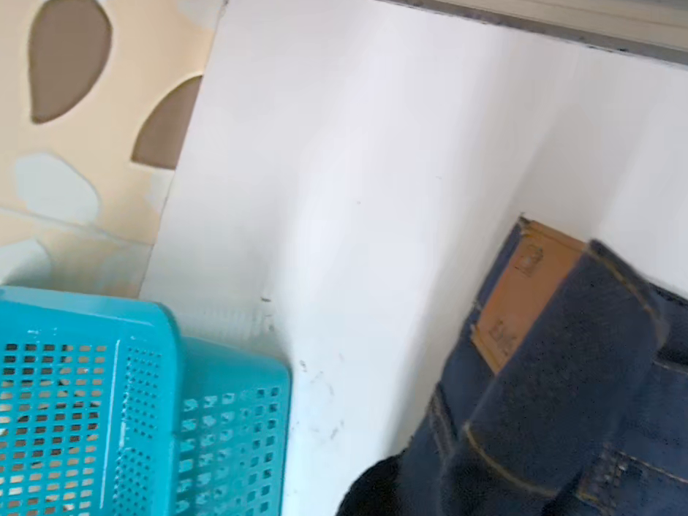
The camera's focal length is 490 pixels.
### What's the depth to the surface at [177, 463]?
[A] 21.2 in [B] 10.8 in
[B]

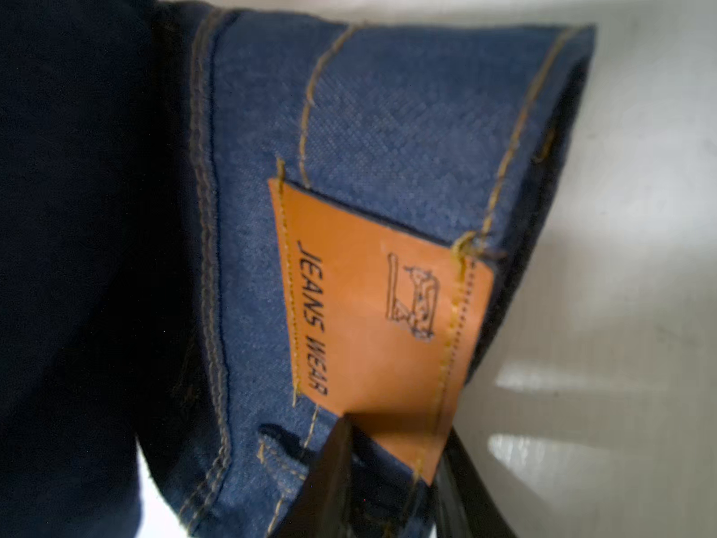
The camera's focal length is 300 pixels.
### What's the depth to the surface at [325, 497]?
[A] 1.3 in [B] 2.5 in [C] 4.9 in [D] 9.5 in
[B]

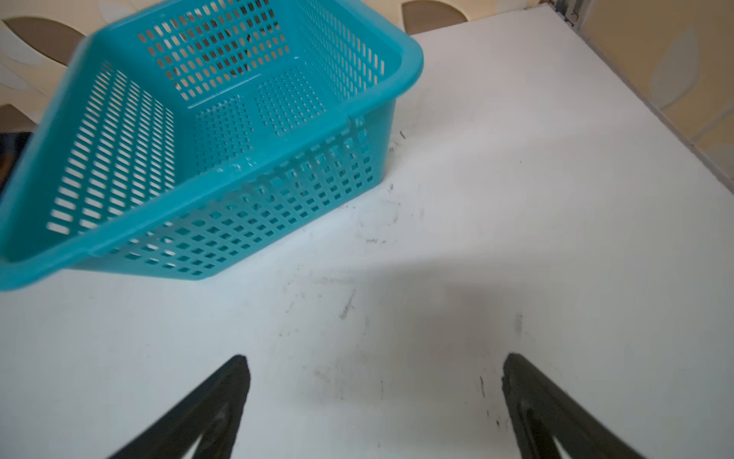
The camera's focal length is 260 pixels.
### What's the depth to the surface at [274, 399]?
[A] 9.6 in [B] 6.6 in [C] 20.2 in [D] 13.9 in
[B]

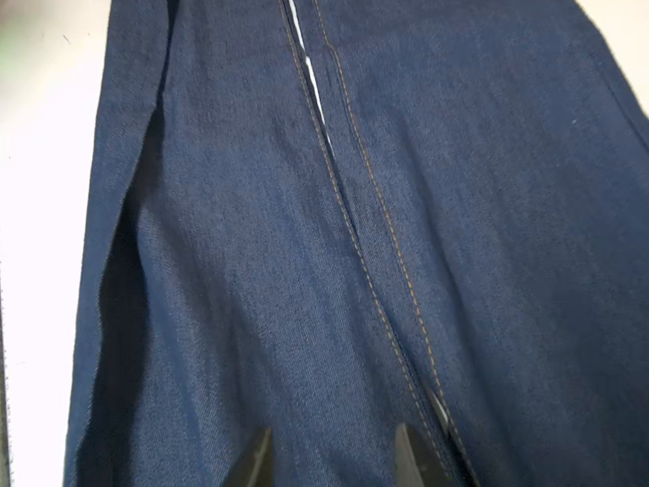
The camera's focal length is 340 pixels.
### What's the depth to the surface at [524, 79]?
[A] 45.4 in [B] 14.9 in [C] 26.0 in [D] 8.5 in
[D]

